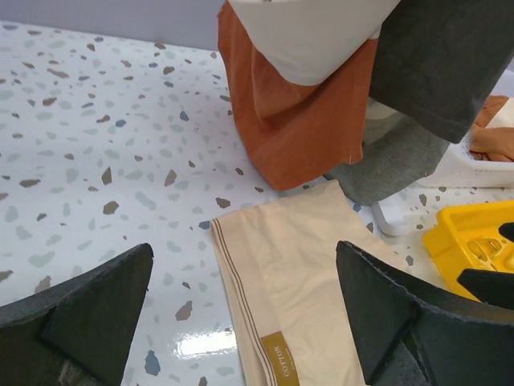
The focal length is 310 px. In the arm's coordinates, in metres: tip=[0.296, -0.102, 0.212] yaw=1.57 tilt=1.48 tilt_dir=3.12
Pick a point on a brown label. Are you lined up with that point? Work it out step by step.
Brown label: pixel (281, 357)
Where the gripper would land if lowered straight down: (202, 338)
Error right in the picture ≈ 0.079 m
Error up in the picture ≈ -0.014 m
Picture right, in the arm's axes = (cos(yaw), sin(yaw)) = (cos(1.57), sin(1.57)) = (0.001, 1.000)
Picture up, in the arm's axes = (-sin(yaw), cos(yaw)) = (-1.000, 0.001)
Move = error right × picture right + error up × picture up = 0.079 × (0.001, 1.000) + (-0.014) × (-1.000, 0.001) = (0.014, 0.079) m
Target = tip + move = (0.296, -0.102) + (0.014, 0.079) = (0.310, -0.023) m
Distance to move = √(0.014² + 0.079²) = 0.080 m
Lined up (within 0.02 m)? 0.080 ≥ 0.02, so no
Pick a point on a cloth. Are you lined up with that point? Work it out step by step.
Cloth: pixel (297, 281)
Where the gripper would land if lowered straight down: (202, 338)
Error right in the picture ≈ 0.103 m
Error up in the picture ≈ 0.067 m
Picture right, in the arm's axes = (cos(yaw), sin(yaw)) = (cos(1.57), sin(1.57)) = (0.001, 1.000)
Picture up, in the arm's axes = (-sin(yaw), cos(yaw)) = (-1.000, 0.001)
Move = error right × picture right + error up × picture up = 0.103 × (0.001, 1.000) + 0.067 × (-1.000, 0.001) = (-0.067, 0.103) m
Target = tip + move = (0.296, -0.102) + (-0.067, 0.103) = (0.229, 0.001) m
Distance to move = √((-0.067)² + 0.103²) = 0.123 m
Lined up (within 0.02 m)? 0.123 ≥ 0.02, so no
